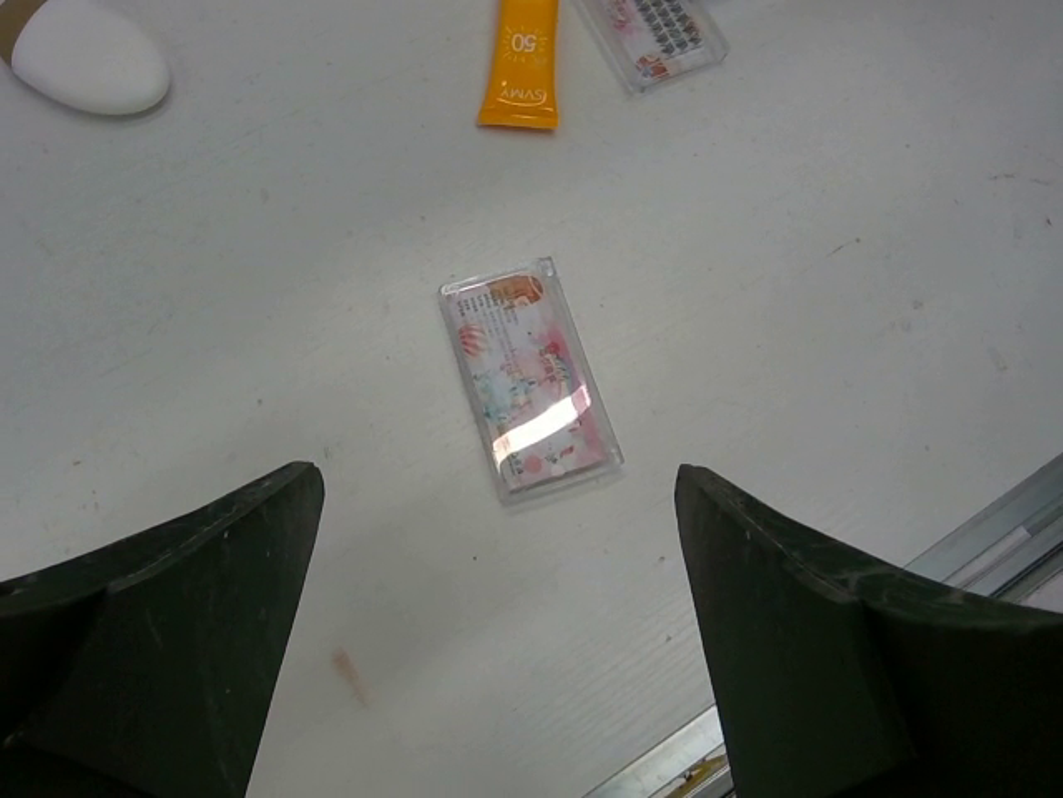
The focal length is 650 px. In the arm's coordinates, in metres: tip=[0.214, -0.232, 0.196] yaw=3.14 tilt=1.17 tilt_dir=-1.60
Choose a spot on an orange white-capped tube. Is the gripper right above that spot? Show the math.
Orange white-capped tube: pixel (522, 95)
Going straight down, the gripper lands at: (486, 540)
Error right in the image ≈ 0.017 m
Error up in the image ≈ 0.245 m
Image right, in the arm's axes = (cos(yaw), sin(yaw)) = (cos(3.14), sin(3.14)) = (-1.000, 0.002)
Image up, in the arm's axes = (-sin(yaw), cos(yaw)) = (-0.002, -1.000)
Move = error right * image right + error up * image up = 0.017 * (-1.000, 0.002) + 0.245 * (-0.002, -1.000) = (-0.017, -0.245) m
Goal = tip + move = (0.214, -0.232) + (-0.017, -0.245) = (0.197, -0.477) m
Distance to move = sqrt((-0.017)^2 + (-0.245)^2) = 0.246 m
Lined up (within 0.02 m)? 0.246 >= 0.02, so no
